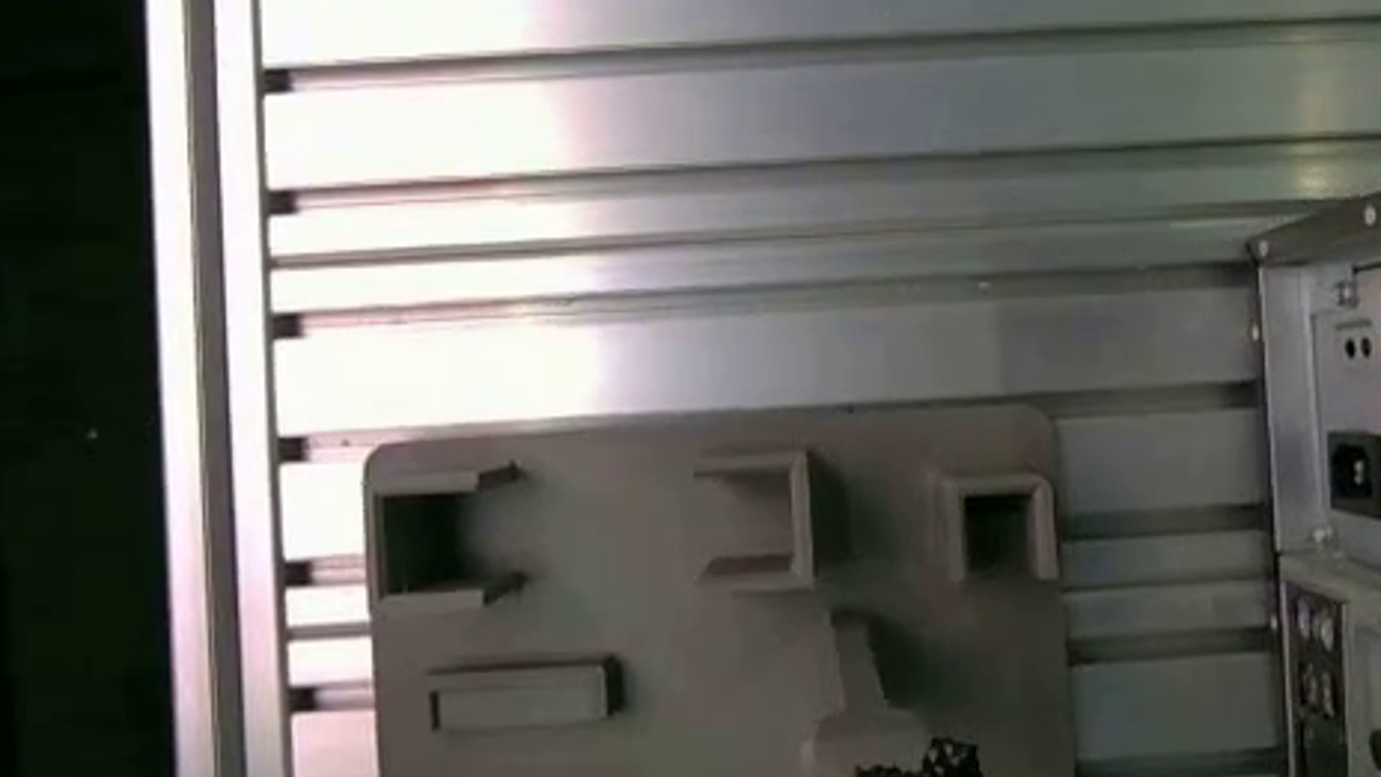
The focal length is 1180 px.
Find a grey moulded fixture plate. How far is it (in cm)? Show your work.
Location: (721, 644)
Edge pixels: (377, 722), (1069, 670)
Apparent span = sqrt((1069 - 377)**2 + (722 - 670)**2) = 694 px
Actual span ~ 21.8 cm
Distance from the camera = focal length * actual span / apparent span = 1180 * 21.8 / 694 = 37.1 cm
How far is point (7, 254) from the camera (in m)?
1.18
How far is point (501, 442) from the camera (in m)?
0.37
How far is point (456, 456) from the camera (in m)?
0.37
